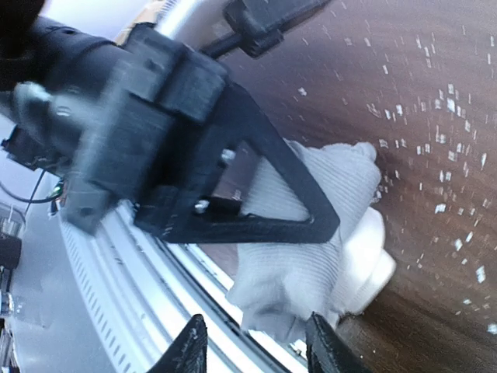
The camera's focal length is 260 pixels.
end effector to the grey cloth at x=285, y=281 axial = 2.7 centimeters
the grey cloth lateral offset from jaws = right by 1.4 centimeters
